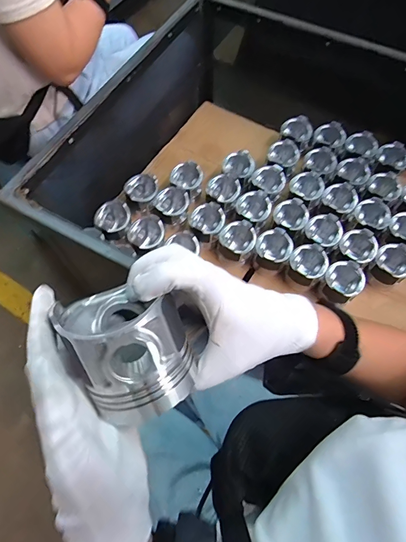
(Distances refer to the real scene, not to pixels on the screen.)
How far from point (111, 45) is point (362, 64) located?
679 millimetres

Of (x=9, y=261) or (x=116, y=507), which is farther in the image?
(x=9, y=261)

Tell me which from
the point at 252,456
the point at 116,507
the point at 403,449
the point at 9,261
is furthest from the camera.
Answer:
the point at 9,261

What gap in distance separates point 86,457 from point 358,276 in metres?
0.722

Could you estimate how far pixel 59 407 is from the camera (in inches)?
8.01

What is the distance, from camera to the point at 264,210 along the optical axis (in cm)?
89.7

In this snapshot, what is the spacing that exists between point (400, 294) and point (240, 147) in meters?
0.582

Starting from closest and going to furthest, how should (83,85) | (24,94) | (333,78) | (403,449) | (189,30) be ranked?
(403,449)
(24,94)
(83,85)
(189,30)
(333,78)

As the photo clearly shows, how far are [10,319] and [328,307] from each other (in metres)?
1.174

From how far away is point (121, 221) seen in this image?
0.892m

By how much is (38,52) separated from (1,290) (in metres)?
0.848

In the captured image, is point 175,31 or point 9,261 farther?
point 9,261

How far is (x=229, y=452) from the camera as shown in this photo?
0.345 meters

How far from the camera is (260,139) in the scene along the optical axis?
1.052m

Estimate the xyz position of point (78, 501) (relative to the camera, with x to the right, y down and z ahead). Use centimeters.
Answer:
(-7.0, 13.0, 20.8)

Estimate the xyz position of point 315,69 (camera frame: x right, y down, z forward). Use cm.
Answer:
(38.2, -68.5, 125.5)

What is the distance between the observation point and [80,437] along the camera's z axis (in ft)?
0.692

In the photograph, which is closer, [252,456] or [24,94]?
[252,456]

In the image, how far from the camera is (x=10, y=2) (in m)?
0.549

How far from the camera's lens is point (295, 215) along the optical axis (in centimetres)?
89.5

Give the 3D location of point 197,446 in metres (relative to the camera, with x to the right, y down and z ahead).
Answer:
(-0.009, 0.288, 0.607)

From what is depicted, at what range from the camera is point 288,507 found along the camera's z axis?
273 millimetres

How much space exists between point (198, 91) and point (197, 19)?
19.3 cm
